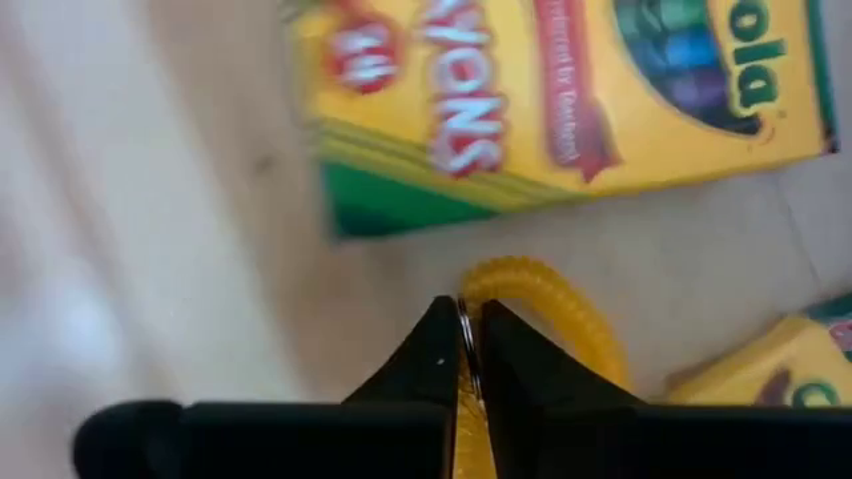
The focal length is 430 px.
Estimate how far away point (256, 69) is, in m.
0.12
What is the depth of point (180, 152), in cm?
12.1
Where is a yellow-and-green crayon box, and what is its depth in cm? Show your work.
Location: (498, 107)
Endpoints: (316, 121), (824, 61)
Size in pixels = √((824 - 316)² + (121 - 61)²) = 512 px
Actual size ≈ 9.9 cm
Depth = focal length × actual size / size in pixels = 430 × 9.9 / 512 = 8.3 cm
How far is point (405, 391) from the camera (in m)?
0.06
